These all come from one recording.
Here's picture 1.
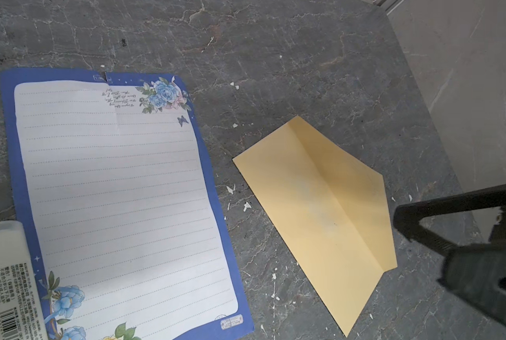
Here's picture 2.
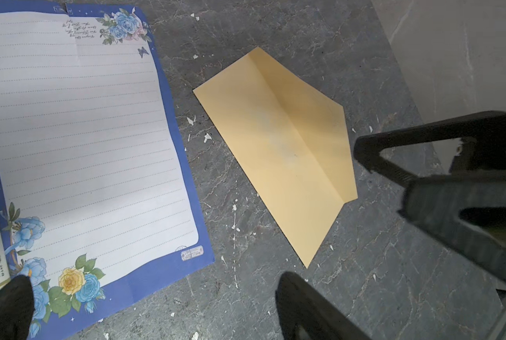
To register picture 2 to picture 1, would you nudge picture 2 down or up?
down

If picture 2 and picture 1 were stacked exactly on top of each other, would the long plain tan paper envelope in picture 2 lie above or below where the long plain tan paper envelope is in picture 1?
above

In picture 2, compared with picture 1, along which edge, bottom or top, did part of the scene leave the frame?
top

